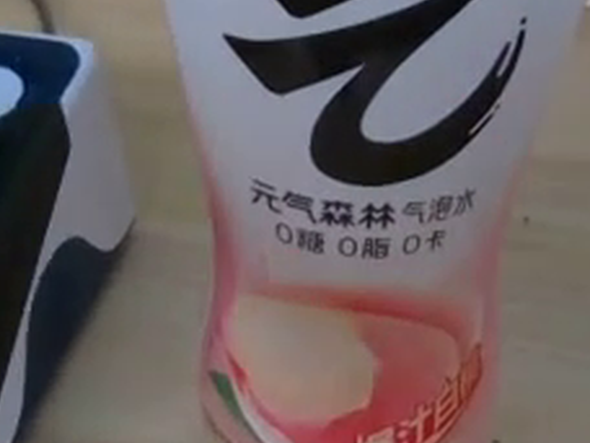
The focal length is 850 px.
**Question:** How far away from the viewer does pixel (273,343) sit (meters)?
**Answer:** ~0.15 m

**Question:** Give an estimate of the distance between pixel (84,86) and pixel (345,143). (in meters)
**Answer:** ~0.13 m

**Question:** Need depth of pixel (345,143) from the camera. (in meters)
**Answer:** ~0.11 m

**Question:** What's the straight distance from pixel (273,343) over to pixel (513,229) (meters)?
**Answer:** ~0.14 m

